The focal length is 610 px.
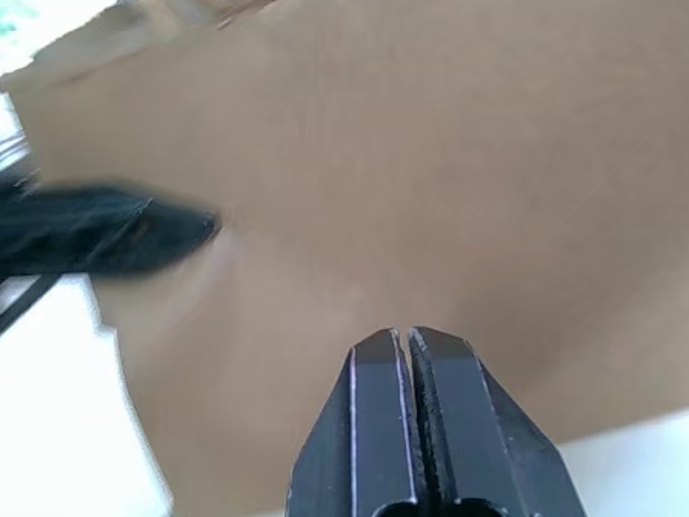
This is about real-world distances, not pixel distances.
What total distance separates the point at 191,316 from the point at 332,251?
41mm

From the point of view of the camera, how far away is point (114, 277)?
147mm

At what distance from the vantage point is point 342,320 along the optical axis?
0.14m

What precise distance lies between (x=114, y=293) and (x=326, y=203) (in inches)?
2.29

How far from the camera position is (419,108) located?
0.12 metres

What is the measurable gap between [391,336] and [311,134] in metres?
0.06

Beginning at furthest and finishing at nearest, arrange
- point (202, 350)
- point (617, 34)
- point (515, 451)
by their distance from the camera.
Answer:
point (202, 350) → point (617, 34) → point (515, 451)

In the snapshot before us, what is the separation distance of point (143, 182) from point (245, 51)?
0.133ft

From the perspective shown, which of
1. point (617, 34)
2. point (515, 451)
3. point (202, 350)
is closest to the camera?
point (515, 451)

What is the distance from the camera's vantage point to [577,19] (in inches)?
4.34

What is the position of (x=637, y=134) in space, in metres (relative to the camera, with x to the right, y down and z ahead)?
(0.056, -0.024, 0.116)

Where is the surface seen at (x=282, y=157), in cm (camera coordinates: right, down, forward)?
(-1.3, -2.1, 13.1)

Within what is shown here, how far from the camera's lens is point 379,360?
0.08 m

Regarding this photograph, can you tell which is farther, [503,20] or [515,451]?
[503,20]

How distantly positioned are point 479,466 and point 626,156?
8.1cm

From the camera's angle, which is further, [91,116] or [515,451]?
[91,116]

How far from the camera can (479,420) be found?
0.220 ft

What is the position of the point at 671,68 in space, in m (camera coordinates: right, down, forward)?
(0.060, -0.035, 0.111)

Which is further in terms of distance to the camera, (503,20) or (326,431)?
(503,20)

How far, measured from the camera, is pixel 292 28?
118 mm

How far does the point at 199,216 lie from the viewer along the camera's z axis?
0.459 feet

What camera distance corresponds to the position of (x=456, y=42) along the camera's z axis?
0.374 ft
